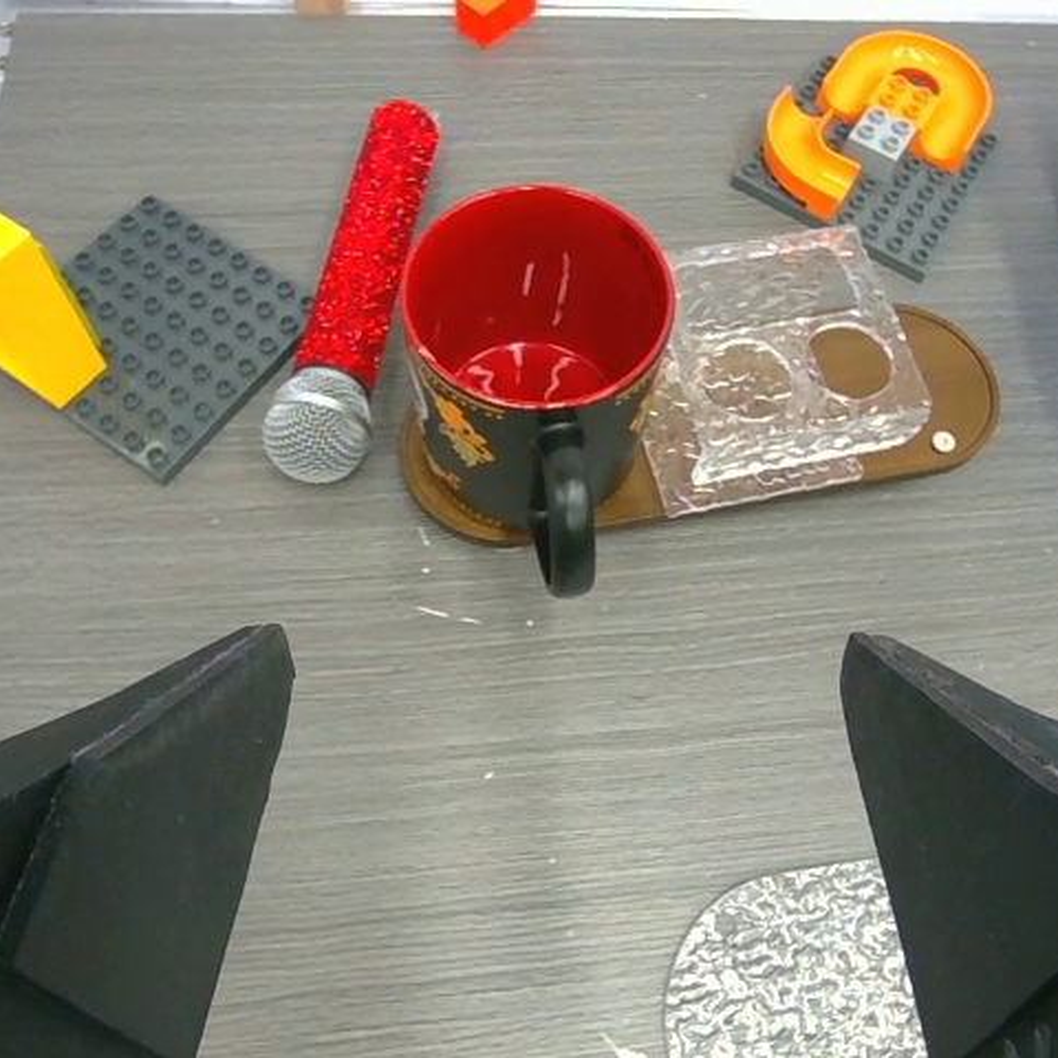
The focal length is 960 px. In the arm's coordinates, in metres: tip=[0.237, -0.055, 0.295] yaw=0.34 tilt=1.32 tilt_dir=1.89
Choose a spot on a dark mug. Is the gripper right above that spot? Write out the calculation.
Dark mug: at (536, 296)
Where the gripper would land: (518, 864)
Error right in the picture ≈ 0.001 m
Error up in the picture ≈ 0.232 m
Picture right, in the arm's axes = (cos(yaw), sin(yaw)) = (cos(0.34), sin(0.34)) = (0.943, 0.333)
Picture up, in the arm's axes = (-sin(yaw), cos(yaw)) = (-0.333, 0.943)
Move = error right × picture right + error up × picture up = 0.001 × (0.943, 0.333) + 0.232 × (-0.333, 0.943) = (-0.076, 0.219) m
Goal = tip + move = (0.237, -0.055) + (-0.076, 0.219) = (0.161, 0.164) m
Distance to move = √((-0.076)² + 0.219²) = 0.232 m
Lined up (within 0.02 m)? 0.232 ≥ 0.02, so no
